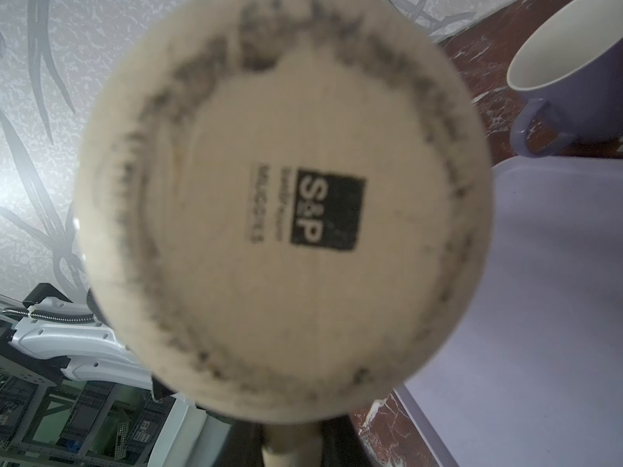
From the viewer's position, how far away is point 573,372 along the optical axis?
0.204 meters

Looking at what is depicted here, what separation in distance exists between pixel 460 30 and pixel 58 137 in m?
0.868

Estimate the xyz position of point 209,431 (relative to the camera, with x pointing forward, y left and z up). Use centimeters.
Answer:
(65.9, 26.6, -48.1)

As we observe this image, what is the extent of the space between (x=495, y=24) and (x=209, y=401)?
64.9 centimetres

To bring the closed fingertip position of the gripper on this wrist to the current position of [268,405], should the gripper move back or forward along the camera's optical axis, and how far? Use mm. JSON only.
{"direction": "back", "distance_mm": 43}

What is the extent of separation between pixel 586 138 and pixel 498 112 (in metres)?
0.136

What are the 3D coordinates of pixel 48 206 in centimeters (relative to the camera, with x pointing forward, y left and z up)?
(54.7, 60.1, 5.9)

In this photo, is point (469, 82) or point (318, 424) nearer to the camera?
point (318, 424)

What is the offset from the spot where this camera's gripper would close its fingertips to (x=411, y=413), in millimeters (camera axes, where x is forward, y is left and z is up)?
(173, -106, -114)

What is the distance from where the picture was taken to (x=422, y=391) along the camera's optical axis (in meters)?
0.280

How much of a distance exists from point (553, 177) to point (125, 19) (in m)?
0.753

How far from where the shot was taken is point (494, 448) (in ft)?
0.709

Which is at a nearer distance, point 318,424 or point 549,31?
point 318,424

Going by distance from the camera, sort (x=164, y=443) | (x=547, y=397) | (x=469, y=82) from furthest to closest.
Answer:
(x=164, y=443) > (x=469, y=82) > (x=547, y=397)

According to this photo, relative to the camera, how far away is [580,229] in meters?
0.241

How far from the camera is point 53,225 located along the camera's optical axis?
0.559 m

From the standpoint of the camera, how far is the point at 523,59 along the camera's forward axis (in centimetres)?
26.9

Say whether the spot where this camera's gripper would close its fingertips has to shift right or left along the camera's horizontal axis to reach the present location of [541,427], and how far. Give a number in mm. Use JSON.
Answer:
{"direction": "right", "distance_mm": 173}

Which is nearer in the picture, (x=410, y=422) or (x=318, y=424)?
(x=318, y=424)

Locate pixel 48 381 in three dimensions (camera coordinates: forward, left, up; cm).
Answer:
(32.5, 36.0, -19.0)

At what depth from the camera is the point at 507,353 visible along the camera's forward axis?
239mm

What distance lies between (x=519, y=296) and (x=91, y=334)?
463 millimetres

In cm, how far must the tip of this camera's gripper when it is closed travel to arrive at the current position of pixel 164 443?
85.9

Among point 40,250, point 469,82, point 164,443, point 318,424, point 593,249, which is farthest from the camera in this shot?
point 164,443

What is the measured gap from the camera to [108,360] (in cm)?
31.9

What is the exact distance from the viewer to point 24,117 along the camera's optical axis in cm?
49.6

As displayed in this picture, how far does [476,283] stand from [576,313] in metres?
0.234
